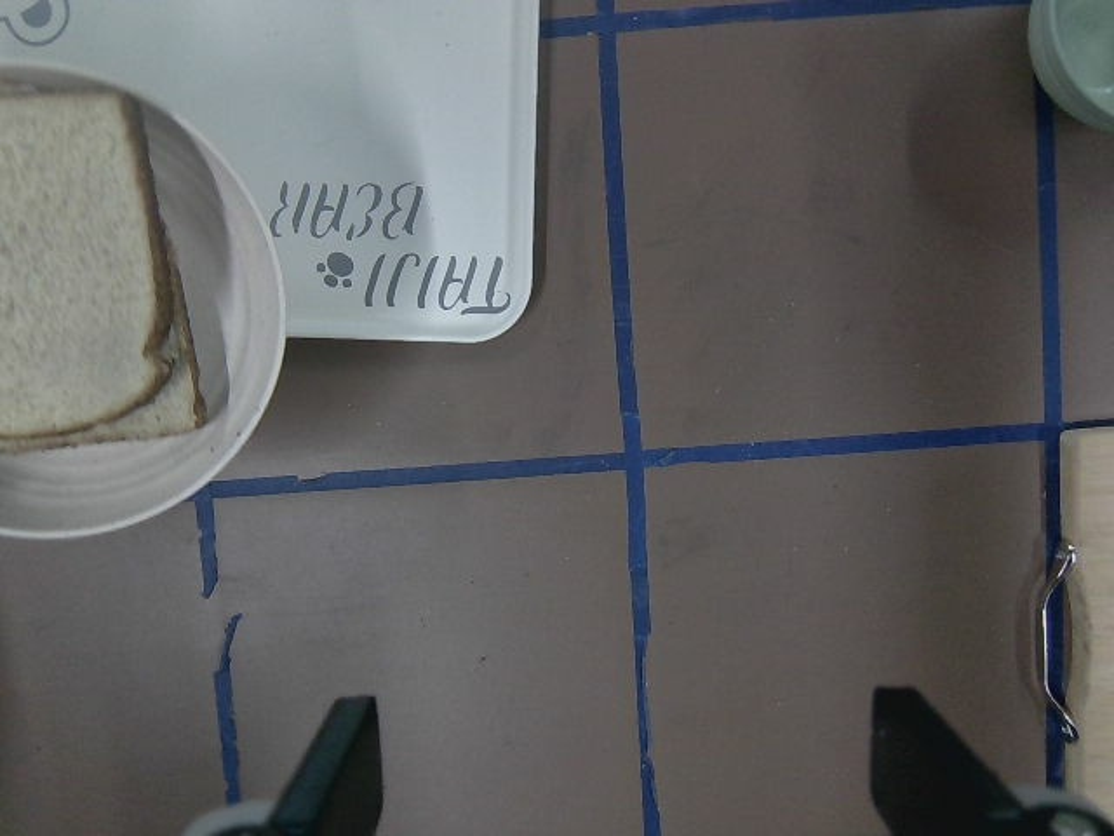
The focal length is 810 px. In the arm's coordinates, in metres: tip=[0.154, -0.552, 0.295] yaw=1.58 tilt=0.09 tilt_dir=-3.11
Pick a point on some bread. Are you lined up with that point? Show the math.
Bread: pixel (98, 366)
Going straight down, the gripper lands at: (585, 506)
Offset right in the image ≈ -0.196 m
Offset up in the image ≈ 0.079 m
Image right, in the arm's axes = (cos(yaw), sin(yaw)) = (cos(1.58), sin(1.58)) = (-0.009, 1.000)
Image up, in the arm's axes = (-sin(yaw), cos(yaw)) = (-1.000, -0.009)
Move = offset right × image right + offset up × image up = -0.196 × (-0.009, 1.000) + 0.079 × (-1.000, -0.009) = (-0.077, -0.197) m
Goal = tip + move = (0.154, -0.552) + (-0.077, -0.197) = (0.077, -0.749) m
Length of the move = √((-0.077)² + (-0.197)²) = 0.212 m
Lined up (within 0.02 m)? 0.212 ≥ 0.02, so no
